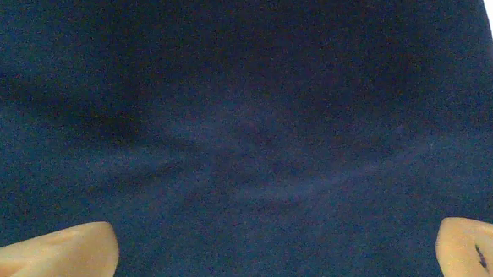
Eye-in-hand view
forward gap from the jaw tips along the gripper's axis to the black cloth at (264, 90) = 6.3cm
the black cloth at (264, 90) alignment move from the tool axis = Left by 0.4cm, up by 2.0cm
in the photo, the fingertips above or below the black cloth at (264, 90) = Below
